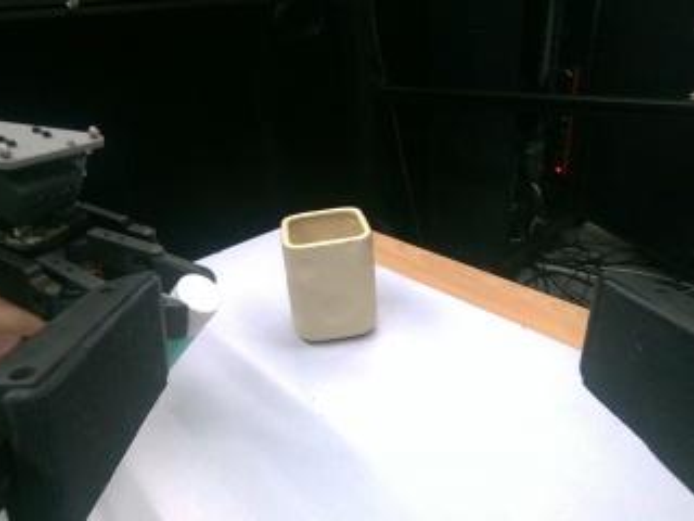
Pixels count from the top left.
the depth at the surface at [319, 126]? Around 154.4 cm.
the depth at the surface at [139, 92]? Around 114.4 cm.
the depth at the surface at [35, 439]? Around 5.8 cm.
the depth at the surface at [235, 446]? Around 35.2 cm.
